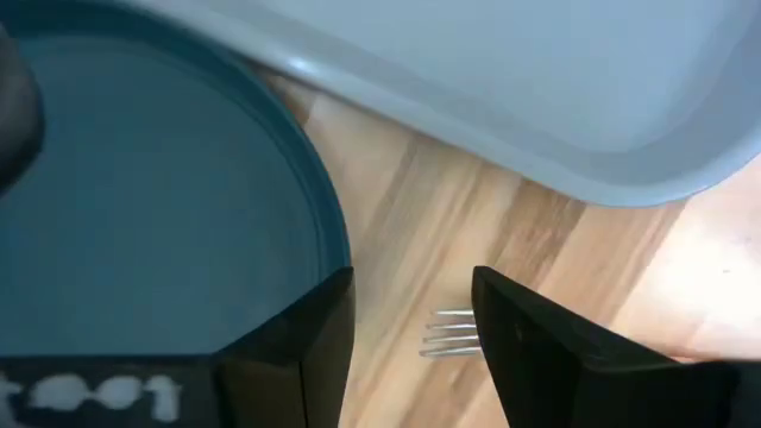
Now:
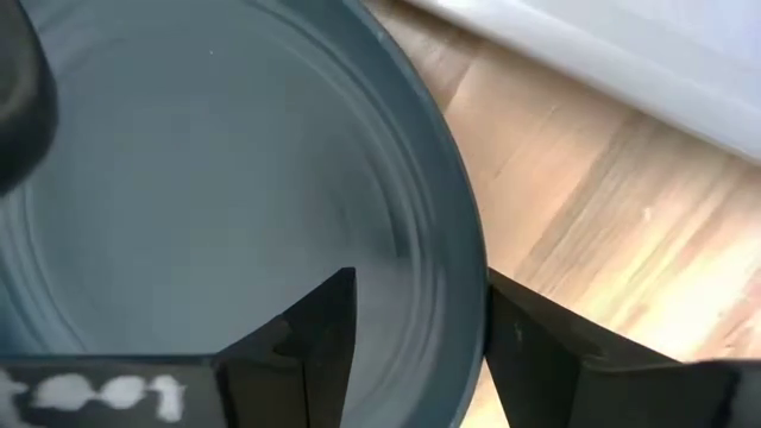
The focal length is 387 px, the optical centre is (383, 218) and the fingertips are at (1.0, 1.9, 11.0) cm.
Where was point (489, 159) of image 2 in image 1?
[336, 161]
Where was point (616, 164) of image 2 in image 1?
[412, 163]
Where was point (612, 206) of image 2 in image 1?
[415, 189]
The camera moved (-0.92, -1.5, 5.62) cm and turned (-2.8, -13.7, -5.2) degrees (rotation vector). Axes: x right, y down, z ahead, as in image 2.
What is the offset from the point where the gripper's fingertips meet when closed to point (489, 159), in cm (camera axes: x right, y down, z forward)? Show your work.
Match in image 1: (336, 161)
Lens distortion: small
Without the rotation = (336, 161) rotated by (2.8, 13.7, 5.2) degrees = (435, 142)
Shift in x = 435 - 489 = -54 px
Pixels from centre = 435 - 383 = 52 px
Depth = (focal length × move right - pixels from centre × move ahead) / shift = (387 × (-0.92) - 52 × 5.62) / (-54) = (-356.04 - 292.24) / (-54) = -648.28 / (-54) = 12.0 cm
Right of the camera = (x - centre x) × depth / focal length = (489 - 383) × 12.0 / 387 = 3.3 cm
Down from the camera = (y - centre y) × depth / focal length = (159 - 218) × 12.0 / 387 = -1.8 cm
Offset = (right, down, depth) - fingertips = (3.3, -1.8, 12.0) - (1.0, 1.9, 11.0) = (2.3, -3.7, 1.0) cm
Would the fingertips close on that exact spot? no
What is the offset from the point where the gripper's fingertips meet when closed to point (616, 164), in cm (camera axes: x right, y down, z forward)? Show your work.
Match in image 1: (412, 163)
Lens distortion: small
Without the rotation = (412, 163) rotated by (2.8, 13.7, 5.2) degrees = (515, 148)
Shift in x = 515 - 616 = -101 px
Pixels from centre = 515 - 383 = 132 px
Depth = (focal length × move right - pixels from centre × move ahead) / shift = (387 × (-0.92) - 132 × 5.62) / (-101) = (-356.04 - 741.84) / (-101) = -1097.88 / (-101) = 10.9 cm
Right of the camera = (x - centre x) × depth / focal length = (616 - 383) × 10.9 / 387 = 6.6 cm
Down from the camera = (y - centre y) × depth / focal length = (164 - 218) × 10.9 / 387 = -1.5 cm
Offset = (right, down, depth) - fingertips = (6.6, -1.5, 10.9) - (1.0, 1.9, 11.0) = (5.6, -3.4, -0.1) cm
Would the fingertips close on that exact spot? no
